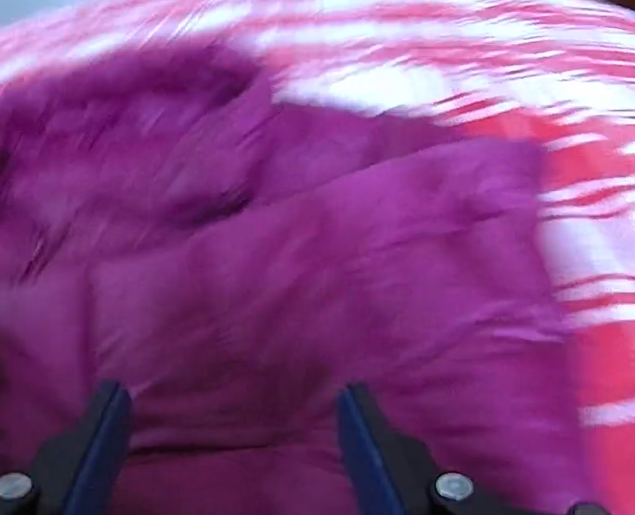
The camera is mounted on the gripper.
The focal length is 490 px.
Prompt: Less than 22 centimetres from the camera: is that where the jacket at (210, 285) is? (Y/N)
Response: Y.

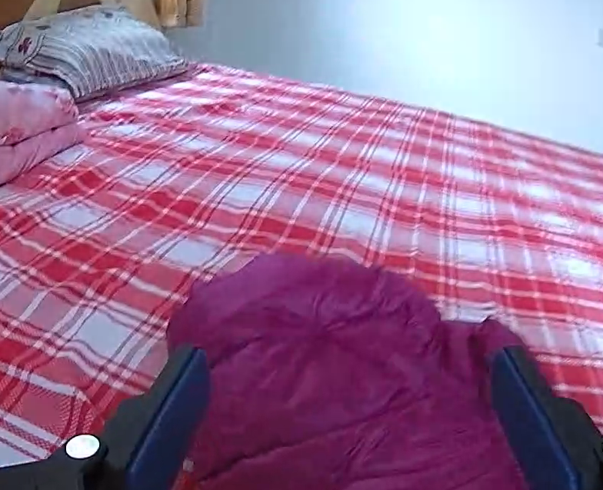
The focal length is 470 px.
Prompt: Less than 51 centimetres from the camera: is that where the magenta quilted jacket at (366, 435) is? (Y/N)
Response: Y.

